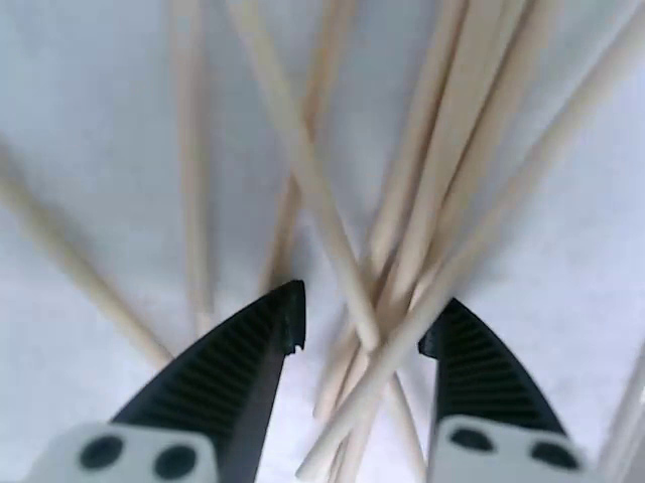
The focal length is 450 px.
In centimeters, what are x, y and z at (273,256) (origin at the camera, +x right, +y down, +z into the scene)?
(-1.7, 0.4, 13.0)

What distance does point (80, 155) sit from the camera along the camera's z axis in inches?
4.57

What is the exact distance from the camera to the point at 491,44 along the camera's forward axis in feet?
0.33

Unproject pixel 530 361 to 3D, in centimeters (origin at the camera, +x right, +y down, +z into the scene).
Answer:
(6.2, 3.8, 14.3)

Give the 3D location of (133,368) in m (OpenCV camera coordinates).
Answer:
(-0.064, 0.041, 0.148)

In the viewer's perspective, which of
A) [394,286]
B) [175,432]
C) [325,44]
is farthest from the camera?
[394,286]

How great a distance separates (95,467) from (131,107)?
79mm

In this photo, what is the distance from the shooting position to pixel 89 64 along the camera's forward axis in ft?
0.35

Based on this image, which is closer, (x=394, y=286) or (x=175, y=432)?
(x=175, y=432)

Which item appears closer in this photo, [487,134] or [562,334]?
[487,134]

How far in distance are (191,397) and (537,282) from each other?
0.10 meters

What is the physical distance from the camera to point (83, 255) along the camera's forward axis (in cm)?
13.0

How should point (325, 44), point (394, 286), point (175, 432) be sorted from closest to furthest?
point (175, 432)
point (325, 44)
point (394, 286)

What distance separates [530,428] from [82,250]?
12.0cm

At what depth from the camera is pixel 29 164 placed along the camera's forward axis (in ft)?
0.38

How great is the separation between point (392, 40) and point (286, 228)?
5.5cm

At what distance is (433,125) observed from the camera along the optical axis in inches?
4.35

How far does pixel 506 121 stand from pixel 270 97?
5.7 centimetres

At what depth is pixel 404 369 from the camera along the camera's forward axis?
0.481 ft

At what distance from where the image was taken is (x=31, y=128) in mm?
113

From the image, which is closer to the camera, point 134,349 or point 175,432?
point 175,432

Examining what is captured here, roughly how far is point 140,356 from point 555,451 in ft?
0.40

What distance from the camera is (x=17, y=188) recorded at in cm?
12.0
